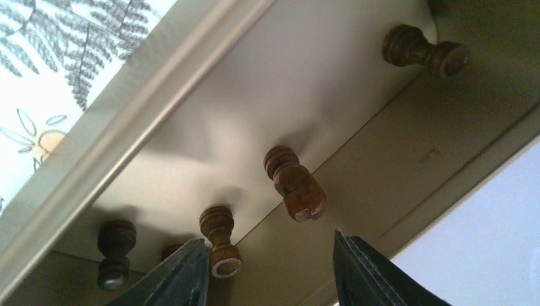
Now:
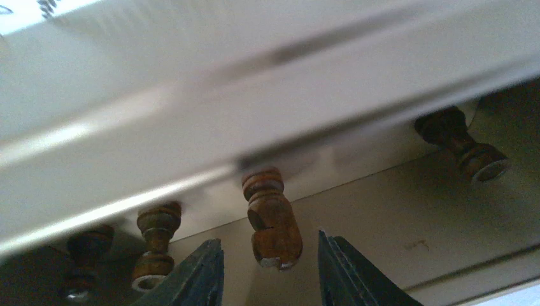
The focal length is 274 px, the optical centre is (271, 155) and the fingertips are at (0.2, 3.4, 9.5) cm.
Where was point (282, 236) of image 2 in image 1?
[305, 192]
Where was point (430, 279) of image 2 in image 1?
[448, 177]
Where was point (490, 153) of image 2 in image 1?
[444, 48]
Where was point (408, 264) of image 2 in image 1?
[427, 173]
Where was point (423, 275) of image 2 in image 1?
[442, 176]
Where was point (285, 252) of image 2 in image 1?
[311, 203]
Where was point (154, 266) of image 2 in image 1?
[221, 254]
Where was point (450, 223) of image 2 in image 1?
[451, 123]
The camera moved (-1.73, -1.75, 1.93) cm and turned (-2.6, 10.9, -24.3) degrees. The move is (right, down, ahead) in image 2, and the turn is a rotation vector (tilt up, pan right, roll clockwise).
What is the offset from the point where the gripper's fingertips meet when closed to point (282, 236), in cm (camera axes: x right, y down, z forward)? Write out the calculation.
Same point in image 1: (305, 192)
Lens distortion: small
Without the rotation = (305, 192) rotated by (2.6, -10.9, 24.3) degrees = (239, 179)
Shift in y = 179 - 236 = -57 px
Pixels from centre = 179 - 155 = 24 px
Depth = (focal length · move down - pixels from centre · move ahead) / shift = (274 · (-1.75) - 24 · 1.93) / (-57) = (-479.5 - 46.32) / (-57) = -525.82 / (-57) = 9.2 cm
Right of the camera = (x - centre x) · depth / focal length = (282 - 271) · 9.2 / 274 = 0.4 cm
Down from the camera = (y - centre y) · depth / focal length = (236 - 155) · 9.2 / 274 = 2.7 cm
Offset = (right, down, depth) - fingertips = (0.4, 2.7, 9.2) - (0.2, 3.4, 9.5) = (0.2, -0.7, -0.3) cm
Between the fingers? yes
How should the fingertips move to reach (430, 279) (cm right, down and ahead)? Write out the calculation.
Same point in image 1: (448, 177)
Lens distortion: small
Without the rotation = (448, 177) rotated by (2.6, -10.9, 24.3) degrees = (363, 217)
Shift in x = 363 - 430 = -67 px
Pixels from centre = 363 - 271 = 92 px
Depth = (focal length · move right - pixels from centre · move ahead) / shift = (274 · (-1.73) - 92 · 1.93) / (-67) = (-474.02 - 177.56) / (-67) = -651.58 / (-67) = 9.7 cm
Right of the camera = (x - centre x) · depth / focal length = (430 - 271) · 9.7 / 274 = 5.6 cm
Down from the camera = (y - centre y) · depth / focal length = (279 - 155) · 9.7 / 274 = 4.4 cm
Offset = (right, down, depth) - fingertips = (5.6, 4.4, 9.7) - (0.2, 3.4, 9.5) = (5.4, 1.0, 0.2) cm
Between the fingers? no
